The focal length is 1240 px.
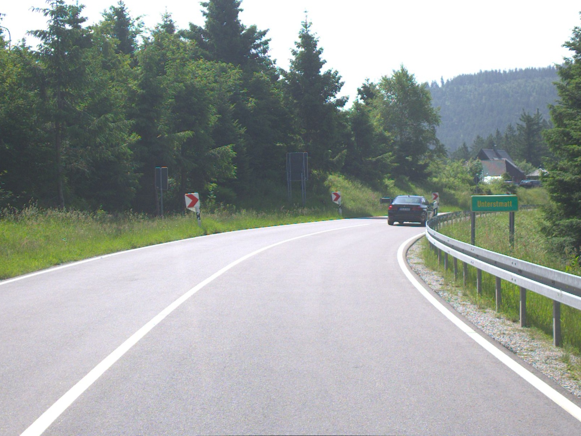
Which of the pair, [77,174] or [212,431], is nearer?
[212,431]

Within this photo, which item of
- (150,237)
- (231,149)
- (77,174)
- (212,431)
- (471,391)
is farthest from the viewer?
(231,149)

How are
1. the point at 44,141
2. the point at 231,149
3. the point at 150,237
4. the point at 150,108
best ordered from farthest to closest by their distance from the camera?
the point at 231,149
the point at 150,108
the point at 44,141
the point at 150,237

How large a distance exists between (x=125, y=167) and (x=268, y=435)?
4761cm

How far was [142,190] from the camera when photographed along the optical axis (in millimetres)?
54802

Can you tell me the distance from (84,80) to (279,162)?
3180 cm

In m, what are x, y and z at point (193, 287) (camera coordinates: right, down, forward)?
(-1.51, 1.07, 19.36)

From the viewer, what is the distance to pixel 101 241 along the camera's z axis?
107ft

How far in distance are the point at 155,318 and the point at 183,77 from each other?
47605mm

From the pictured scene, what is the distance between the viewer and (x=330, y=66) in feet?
259

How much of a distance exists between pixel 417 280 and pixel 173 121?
127ft

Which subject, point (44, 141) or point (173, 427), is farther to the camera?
point (44, 141)

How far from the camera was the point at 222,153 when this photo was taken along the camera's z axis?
62.0 meters

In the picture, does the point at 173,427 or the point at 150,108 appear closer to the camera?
the point at 173,427

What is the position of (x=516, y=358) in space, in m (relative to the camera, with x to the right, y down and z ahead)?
(2.13, 1.31, 11.75)

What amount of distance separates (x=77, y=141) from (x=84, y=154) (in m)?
6.04

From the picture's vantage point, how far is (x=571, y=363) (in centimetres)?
1175

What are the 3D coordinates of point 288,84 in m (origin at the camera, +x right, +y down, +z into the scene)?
(-0.14, -8.38, 78.61)

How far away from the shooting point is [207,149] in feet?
202

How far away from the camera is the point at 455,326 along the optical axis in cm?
1455

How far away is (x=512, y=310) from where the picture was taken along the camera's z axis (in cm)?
1635

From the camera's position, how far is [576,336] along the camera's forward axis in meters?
12.7

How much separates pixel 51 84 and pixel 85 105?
1.43m
